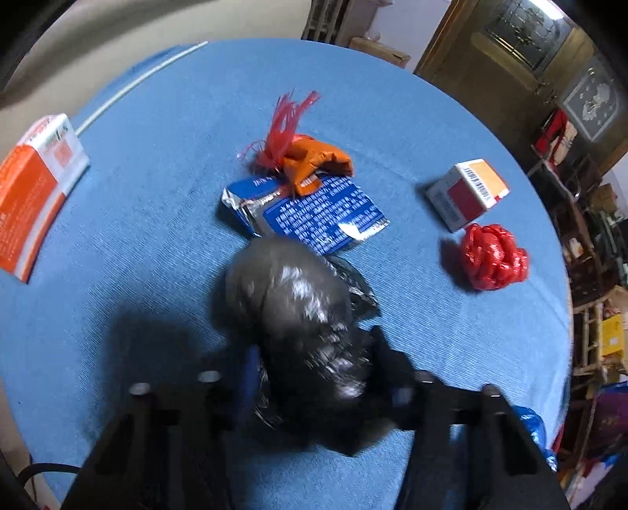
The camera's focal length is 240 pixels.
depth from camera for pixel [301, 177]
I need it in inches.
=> Roughly 5.0 inches.
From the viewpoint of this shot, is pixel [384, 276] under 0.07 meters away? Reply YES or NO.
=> NO
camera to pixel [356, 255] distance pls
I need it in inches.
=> Pixel [356, 255] sits about 5.5 inches away.
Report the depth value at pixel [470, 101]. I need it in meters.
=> Roughly 1.500 meters.
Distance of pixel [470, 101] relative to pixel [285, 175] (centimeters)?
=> About 256.2 centimeters apart.
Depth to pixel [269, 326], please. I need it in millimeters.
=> It's roughly 85 millimeters from the lens.
